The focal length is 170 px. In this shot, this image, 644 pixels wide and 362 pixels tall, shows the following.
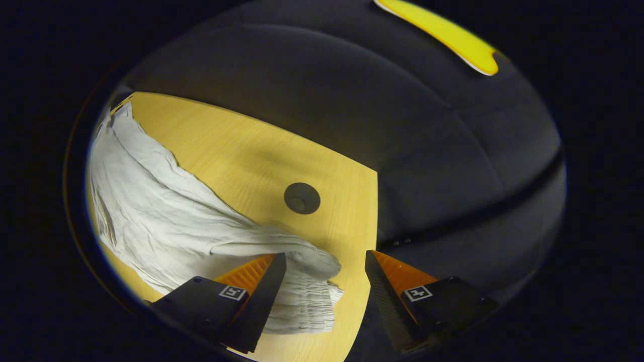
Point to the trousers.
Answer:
[161, 221]

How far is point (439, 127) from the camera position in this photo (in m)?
0.192

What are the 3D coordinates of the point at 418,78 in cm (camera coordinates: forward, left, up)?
(13.3, -12.2, 15.5)

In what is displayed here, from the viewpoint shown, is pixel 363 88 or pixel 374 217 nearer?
pixel 363 88

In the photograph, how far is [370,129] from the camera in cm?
25.5

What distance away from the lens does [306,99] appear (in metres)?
0.228

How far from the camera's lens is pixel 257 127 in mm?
291

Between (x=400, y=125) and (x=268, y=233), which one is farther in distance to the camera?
(x=400, y=125)

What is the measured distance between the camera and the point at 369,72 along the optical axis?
6.00 inches

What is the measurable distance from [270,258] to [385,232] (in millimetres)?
387

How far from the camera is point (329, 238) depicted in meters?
0.213

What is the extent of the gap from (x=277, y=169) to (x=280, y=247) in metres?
0.141

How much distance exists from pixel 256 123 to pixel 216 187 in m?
0.188

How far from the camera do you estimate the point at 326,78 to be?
179 mm

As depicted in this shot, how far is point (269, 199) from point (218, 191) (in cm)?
7.4

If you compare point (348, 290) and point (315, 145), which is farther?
point (315, 145)

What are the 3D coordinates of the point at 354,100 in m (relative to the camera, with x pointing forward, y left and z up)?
(0.206, -0.047, 0.143)

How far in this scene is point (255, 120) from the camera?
0.991ft
